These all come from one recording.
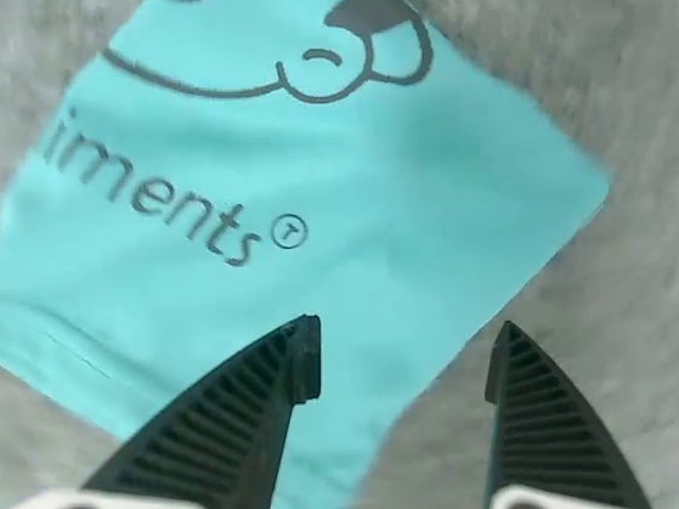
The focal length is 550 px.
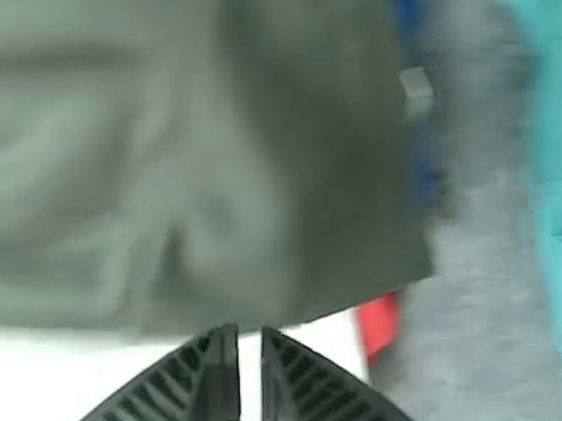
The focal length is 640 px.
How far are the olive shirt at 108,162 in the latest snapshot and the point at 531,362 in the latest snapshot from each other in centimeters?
17.2 cm.
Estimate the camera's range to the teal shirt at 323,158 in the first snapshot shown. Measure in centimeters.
19.3 cm.
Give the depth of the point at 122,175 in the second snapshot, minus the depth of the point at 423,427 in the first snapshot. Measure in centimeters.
-2.9 cm.
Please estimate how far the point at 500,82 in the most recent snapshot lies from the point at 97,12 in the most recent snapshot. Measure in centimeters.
14.8 cm.
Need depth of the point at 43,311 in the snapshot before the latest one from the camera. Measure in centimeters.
20.5 cm.
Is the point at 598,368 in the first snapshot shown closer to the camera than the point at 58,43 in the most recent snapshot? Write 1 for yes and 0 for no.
0
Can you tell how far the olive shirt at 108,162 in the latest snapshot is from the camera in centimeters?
18.5 cm.
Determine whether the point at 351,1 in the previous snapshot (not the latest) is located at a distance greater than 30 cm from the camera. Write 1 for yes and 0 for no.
0
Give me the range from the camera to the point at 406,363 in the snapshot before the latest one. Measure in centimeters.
21.0 cm.
